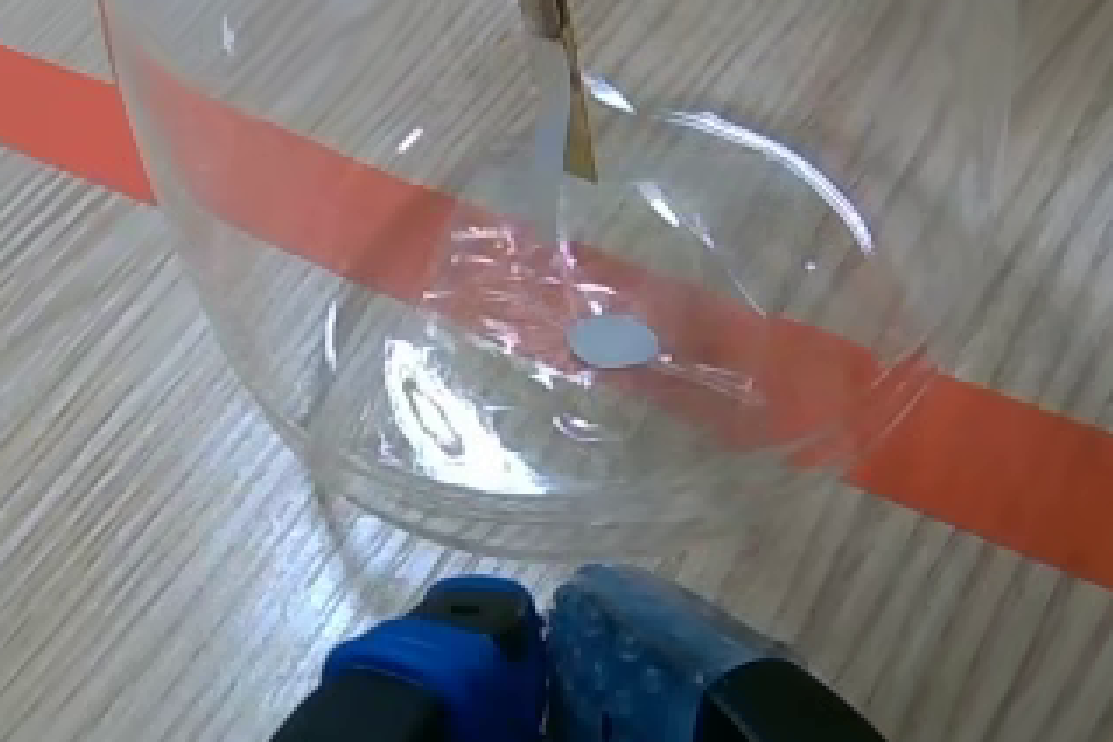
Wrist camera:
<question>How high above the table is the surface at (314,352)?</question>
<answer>roughly 0.0 cm</answer>
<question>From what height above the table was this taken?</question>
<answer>roughly 14.3 cm</answer>
